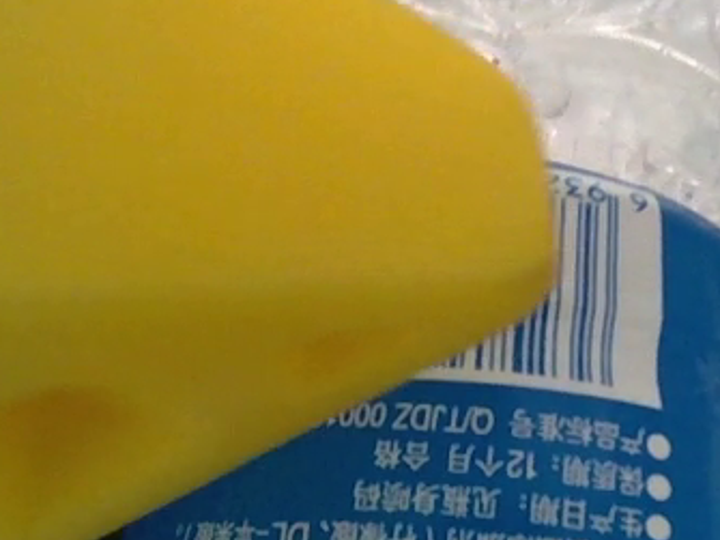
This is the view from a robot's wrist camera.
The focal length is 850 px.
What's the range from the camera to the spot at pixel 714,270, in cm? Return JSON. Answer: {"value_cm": 6.5}
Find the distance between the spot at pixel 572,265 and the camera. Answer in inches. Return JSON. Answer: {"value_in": 2.4}
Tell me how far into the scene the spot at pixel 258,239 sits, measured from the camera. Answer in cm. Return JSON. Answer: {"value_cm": 3.3}
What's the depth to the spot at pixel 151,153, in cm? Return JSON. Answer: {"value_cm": 3.2}
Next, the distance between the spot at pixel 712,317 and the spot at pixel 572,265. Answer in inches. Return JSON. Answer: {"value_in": 0.5}
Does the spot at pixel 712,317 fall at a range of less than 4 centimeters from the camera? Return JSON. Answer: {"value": false}
